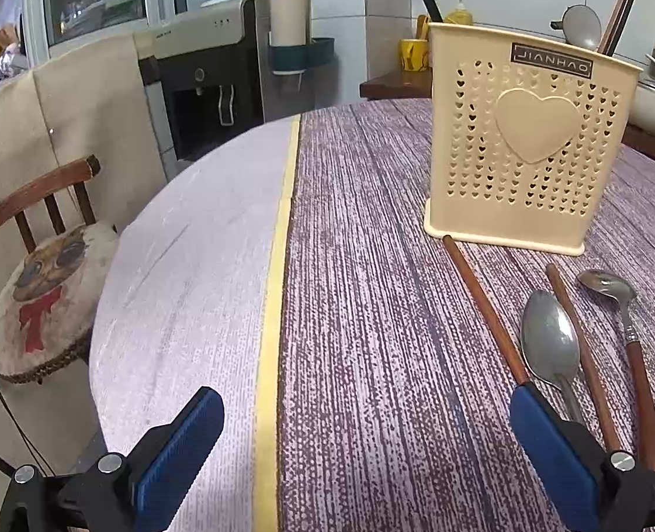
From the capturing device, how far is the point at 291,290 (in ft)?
0.750

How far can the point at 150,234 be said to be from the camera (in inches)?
12.00

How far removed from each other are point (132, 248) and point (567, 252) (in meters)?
0.365

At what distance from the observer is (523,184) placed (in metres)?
0.213

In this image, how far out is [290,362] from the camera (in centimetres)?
18.5

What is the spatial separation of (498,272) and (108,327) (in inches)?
10.75

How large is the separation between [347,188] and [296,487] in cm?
26.3

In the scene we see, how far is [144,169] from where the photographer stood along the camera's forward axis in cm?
87.3

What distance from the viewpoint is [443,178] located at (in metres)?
0.231

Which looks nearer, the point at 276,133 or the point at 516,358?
the point at 516,358

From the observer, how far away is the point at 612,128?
0.164 meters

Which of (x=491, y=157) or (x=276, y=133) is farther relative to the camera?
(x=276, y=133)

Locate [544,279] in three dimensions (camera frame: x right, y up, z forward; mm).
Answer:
(148, -8, 213)

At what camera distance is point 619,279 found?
0.626ft

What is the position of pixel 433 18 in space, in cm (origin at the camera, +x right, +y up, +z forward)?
(5.8, 14.9, 16.9)

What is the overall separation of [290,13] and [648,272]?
773mm
